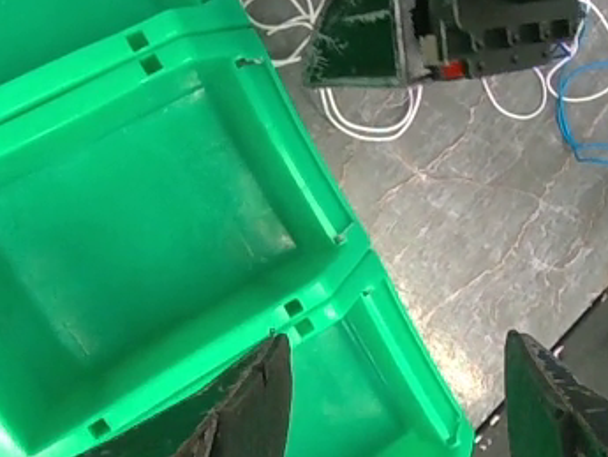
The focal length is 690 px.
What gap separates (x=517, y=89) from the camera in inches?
15.93

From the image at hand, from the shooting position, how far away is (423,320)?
1.289 ft

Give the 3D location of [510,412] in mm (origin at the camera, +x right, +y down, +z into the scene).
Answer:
(42, 37, 134)

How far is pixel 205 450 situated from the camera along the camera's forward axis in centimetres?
8.9

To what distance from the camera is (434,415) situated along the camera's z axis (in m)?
0.35

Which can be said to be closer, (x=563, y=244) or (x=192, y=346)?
(x=192, y=346)

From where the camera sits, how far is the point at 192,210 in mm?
363

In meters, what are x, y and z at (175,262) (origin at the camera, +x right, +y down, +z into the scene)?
(-0.064, 0.017, 0.361)

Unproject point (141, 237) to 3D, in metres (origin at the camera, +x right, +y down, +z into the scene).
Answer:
(-0.079, 0.005, 0.357)

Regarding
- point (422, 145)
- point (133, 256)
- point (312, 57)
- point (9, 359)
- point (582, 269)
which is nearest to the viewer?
point (312, 57)

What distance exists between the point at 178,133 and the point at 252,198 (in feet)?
0.16

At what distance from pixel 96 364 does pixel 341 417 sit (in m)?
0.13

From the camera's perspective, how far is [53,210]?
34.8 cm

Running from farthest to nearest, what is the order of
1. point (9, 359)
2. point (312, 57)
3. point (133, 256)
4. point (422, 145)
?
point (422, 145) → point (133, 256) → point (9, 359) → point (312, 57)

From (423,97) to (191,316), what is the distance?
17.5 cm

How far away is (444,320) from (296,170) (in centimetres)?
13.4

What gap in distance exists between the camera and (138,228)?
35.7cm

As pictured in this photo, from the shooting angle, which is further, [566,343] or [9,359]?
[566,343]

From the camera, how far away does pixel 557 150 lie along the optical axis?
412 millimetres

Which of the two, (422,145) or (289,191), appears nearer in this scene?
(289,191)

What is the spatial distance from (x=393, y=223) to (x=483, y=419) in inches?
5.19

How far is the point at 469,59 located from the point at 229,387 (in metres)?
0.15

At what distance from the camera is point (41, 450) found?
273mm
